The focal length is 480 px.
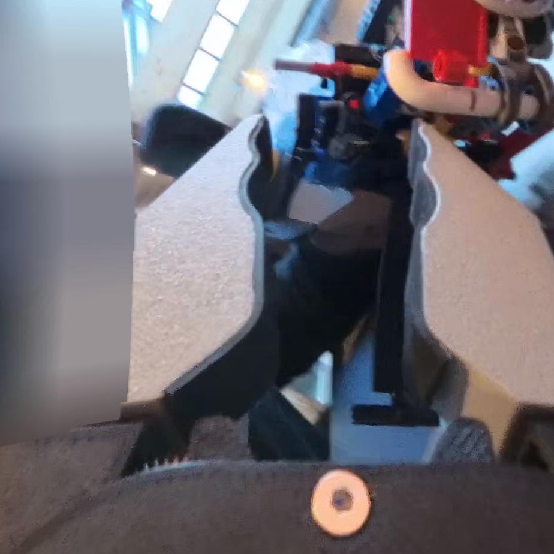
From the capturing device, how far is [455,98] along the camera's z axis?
120 millimetres

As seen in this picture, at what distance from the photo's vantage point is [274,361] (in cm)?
8.6

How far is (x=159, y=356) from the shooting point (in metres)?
0.076

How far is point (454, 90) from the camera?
11.9 centimetres

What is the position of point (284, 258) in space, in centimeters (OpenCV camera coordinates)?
(1.0, -2.2, 46.6)

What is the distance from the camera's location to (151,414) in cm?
7.0

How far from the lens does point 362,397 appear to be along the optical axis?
1.164 ft

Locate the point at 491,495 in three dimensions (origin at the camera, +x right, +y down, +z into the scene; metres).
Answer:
(0.023, 0.022, 0.054)

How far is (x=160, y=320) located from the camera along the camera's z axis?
8.0 cm

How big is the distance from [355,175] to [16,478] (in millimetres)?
168

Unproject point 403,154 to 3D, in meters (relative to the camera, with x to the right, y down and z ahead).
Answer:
(0.052, -0.050, 0.185)

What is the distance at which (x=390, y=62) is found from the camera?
12.0 cm

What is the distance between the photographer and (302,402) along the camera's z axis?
52.8 centimetres
